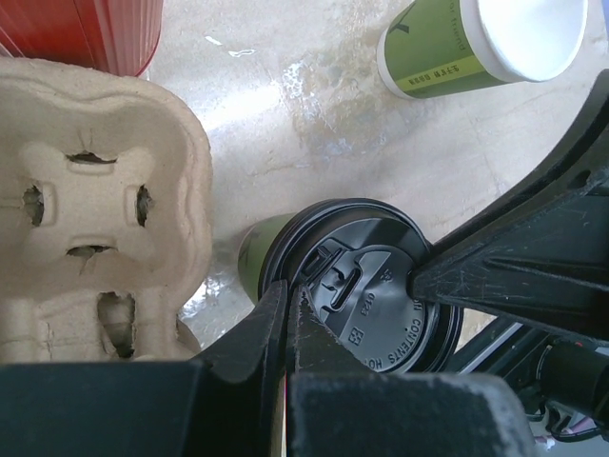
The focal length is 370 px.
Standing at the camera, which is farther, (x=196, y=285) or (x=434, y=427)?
(x=196, y=285)

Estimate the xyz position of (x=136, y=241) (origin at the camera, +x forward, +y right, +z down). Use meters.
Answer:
(0.190, -0.089, 0.005)

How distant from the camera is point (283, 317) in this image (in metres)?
0.11

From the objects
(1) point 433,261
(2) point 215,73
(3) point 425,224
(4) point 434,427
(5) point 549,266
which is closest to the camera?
(4) point 434,427

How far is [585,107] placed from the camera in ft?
0.52

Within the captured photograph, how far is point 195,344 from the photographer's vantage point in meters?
0.18

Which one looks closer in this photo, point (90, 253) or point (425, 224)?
point (90, 253)

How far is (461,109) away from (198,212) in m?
0.27

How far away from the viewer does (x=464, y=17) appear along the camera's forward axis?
0.641 ft

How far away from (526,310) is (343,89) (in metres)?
0.20

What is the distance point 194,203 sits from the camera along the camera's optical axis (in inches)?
6.35

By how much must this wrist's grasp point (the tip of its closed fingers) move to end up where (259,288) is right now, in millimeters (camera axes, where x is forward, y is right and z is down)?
(6, -13, -1)

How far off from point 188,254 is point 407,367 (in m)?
0.11

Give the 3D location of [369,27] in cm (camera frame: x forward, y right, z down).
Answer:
(28.3, 4.5, -15.7)

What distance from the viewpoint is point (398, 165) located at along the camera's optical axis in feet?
1.01

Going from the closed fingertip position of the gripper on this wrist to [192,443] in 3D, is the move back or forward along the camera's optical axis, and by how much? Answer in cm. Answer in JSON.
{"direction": "back", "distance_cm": 11.4}

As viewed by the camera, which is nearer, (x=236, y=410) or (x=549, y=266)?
(x=236, y=410)

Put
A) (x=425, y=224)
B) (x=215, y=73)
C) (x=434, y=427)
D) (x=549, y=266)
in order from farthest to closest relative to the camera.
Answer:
1. (x=425, y=224)
2. (x=215, y=73)
3. (x=549, y=266)
4. (x=434, y=427)

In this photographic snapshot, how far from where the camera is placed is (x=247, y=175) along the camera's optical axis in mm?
254

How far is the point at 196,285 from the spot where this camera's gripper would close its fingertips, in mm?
46

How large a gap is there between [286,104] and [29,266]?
0.18 m

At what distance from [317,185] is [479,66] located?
0.420 ft

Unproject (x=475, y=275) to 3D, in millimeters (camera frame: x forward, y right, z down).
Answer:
(158, 71, 19)

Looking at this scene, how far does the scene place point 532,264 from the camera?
14.8 cm

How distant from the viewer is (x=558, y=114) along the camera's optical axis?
15.26 inches

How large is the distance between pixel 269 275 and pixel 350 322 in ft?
0.14

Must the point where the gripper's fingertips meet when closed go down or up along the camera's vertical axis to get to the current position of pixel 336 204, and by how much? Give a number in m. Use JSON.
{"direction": "up", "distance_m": 0.036}
